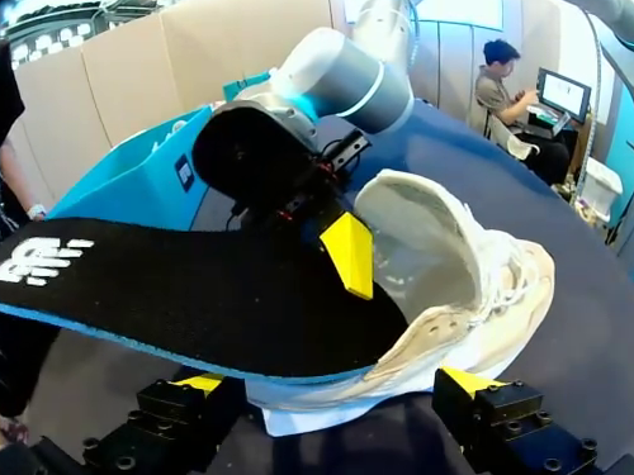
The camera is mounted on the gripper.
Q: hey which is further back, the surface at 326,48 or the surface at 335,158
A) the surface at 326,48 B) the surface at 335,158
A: A
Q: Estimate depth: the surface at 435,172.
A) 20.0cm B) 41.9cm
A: B
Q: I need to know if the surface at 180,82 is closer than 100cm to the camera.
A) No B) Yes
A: A
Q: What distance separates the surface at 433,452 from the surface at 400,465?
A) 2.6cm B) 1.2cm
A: A
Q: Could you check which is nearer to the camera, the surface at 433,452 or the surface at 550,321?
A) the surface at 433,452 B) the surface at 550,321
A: A
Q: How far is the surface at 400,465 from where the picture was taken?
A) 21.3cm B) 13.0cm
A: B
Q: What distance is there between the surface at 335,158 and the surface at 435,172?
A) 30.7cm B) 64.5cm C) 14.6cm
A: A
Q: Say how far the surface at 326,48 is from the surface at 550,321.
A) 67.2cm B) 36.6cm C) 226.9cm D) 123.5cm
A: B
